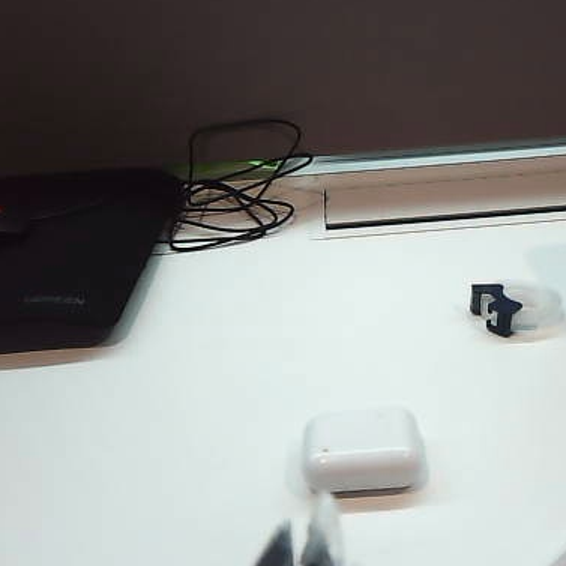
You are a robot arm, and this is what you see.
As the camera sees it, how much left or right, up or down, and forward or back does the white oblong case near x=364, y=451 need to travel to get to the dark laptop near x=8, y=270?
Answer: left: 24.7cm / up: 8.3cm / forward: 16.7cm
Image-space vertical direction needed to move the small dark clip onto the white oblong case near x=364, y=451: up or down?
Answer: down
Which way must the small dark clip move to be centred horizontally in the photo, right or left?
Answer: left
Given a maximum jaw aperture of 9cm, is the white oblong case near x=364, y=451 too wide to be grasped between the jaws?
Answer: no
